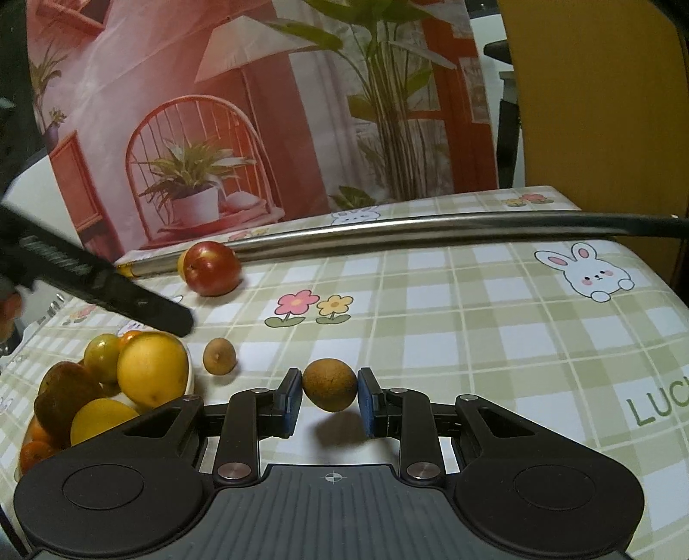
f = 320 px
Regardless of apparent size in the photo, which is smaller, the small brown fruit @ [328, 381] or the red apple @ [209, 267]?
small brown fruit
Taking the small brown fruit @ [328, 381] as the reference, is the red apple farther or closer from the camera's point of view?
farther
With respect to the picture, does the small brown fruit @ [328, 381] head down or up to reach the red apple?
up
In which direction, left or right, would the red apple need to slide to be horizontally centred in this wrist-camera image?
right
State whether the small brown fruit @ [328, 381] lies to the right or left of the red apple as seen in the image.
right
